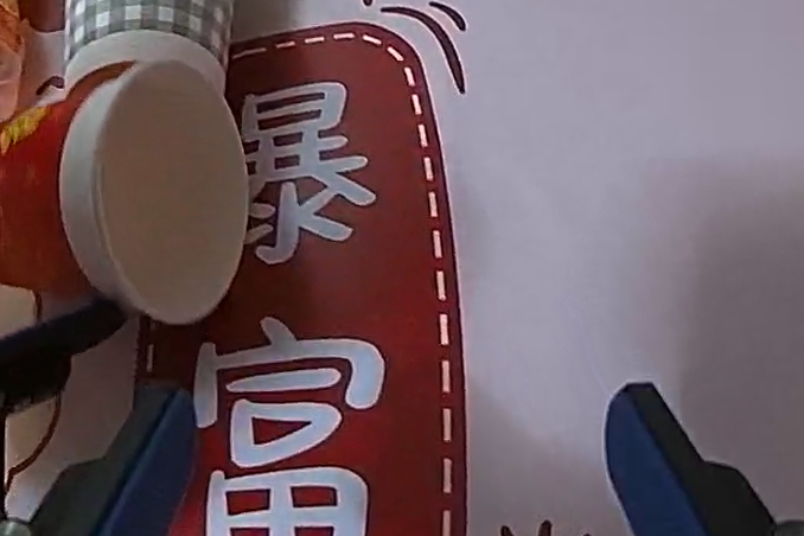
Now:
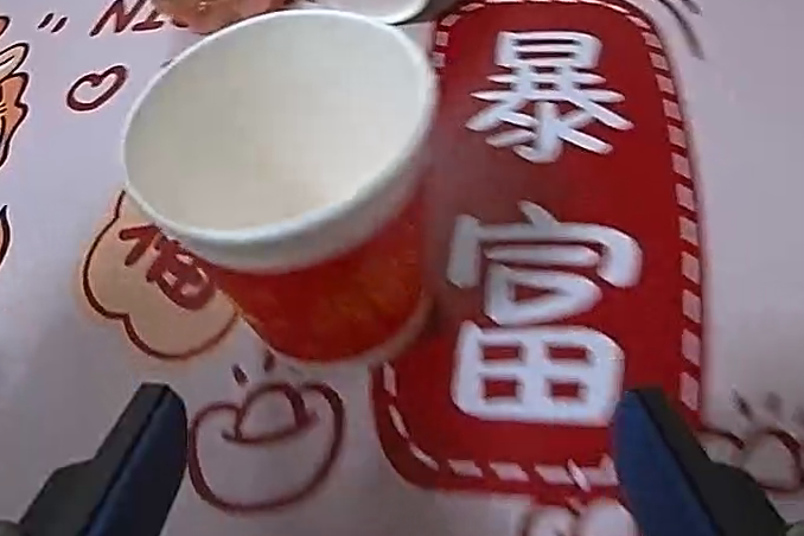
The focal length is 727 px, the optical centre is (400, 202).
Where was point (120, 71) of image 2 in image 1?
out of view
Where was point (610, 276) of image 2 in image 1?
[353, 399]
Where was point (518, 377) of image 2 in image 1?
[266, 526]
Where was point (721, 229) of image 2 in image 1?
[482, 321]
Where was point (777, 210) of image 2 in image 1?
[552, 284]
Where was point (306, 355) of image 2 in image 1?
hidden
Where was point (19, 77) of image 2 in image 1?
out of view
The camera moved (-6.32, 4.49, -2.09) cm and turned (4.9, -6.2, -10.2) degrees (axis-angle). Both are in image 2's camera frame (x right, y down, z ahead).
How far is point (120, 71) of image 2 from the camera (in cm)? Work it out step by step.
Match in image 1: out of view, so can't triangulate
Estimated depth ≈ 31.0 cm
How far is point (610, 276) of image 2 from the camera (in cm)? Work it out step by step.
Match in image 1: (353, 399)
Lens distortion: small
Corrected for the turn = (353, 399) rotated by (-4.9, 6.2, 10.2) degrees = (391, 462)
Disparity in x = 391 - 610 = -219 px
Pixels from centre = 391 - 400 = -9 px
Depth = (focal length × move right - pixels from centre × move ahead) / disparity = (727 × (-6.32) - (-9) × (-2.09)) / (-219) = (-4594.64 - 18.81) / (-219) = -4613.45 / (-219) = 21.1 cm
